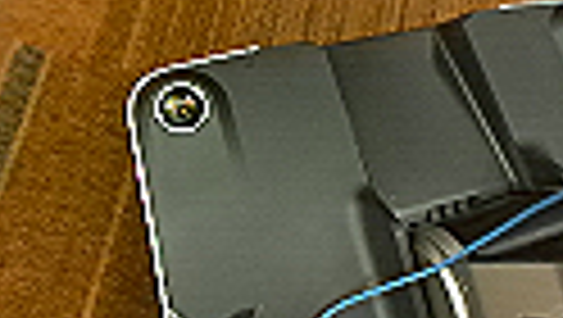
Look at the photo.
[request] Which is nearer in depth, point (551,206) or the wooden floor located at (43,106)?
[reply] Point (551,206), it seems.
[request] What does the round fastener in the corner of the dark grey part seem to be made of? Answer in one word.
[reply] Metal
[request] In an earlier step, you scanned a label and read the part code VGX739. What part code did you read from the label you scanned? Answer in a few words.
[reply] Part code VGX739
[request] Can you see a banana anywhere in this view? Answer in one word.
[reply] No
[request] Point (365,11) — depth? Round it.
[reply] Estimated at 79cm.
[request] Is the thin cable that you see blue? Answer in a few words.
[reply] Yes, it is blue.
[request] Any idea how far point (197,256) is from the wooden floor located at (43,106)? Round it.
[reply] roughly 45cm
